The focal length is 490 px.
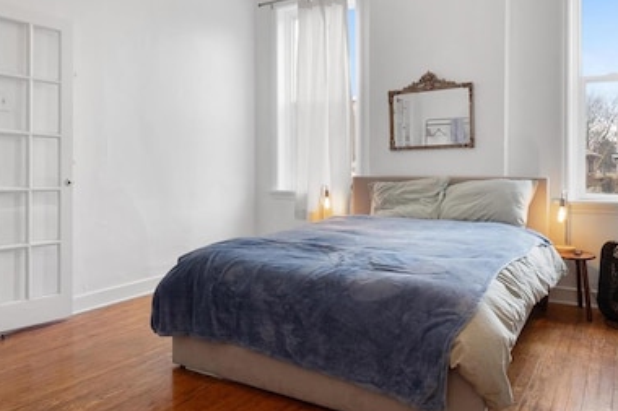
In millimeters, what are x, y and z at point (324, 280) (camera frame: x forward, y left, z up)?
(2148, -70, -319)

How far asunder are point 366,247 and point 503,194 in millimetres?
1516

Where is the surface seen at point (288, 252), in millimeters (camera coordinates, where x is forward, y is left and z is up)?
(2540, 100, -236)

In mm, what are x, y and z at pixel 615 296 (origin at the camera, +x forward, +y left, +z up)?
(3246, -2052, -604)

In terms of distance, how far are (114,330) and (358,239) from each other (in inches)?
69.7

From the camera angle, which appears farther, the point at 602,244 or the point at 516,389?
the point at 602,244

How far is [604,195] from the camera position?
146 inches

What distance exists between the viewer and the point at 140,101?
421cm

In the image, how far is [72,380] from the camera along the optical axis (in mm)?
2577

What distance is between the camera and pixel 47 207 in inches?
139

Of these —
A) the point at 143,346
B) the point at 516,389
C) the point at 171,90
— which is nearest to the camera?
the point at 516,389

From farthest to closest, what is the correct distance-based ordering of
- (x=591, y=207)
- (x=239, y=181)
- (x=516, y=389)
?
(x=239, y=181) → (x=591, y=207) → (x=516, y=389)

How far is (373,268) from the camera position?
218 cm

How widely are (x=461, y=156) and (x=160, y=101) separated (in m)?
2.68

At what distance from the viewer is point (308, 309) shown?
2127 millimetres

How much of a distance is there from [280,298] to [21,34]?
2.64 metres

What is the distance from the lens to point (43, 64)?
346 cm

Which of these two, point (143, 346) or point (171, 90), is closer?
point (143, 346)

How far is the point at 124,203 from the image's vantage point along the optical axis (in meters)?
4.13

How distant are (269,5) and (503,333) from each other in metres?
4.48

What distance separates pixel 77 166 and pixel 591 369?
3624 millimetres

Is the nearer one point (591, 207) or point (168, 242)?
point (591, 207)

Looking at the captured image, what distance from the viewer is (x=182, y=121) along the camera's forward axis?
4608 millimetres
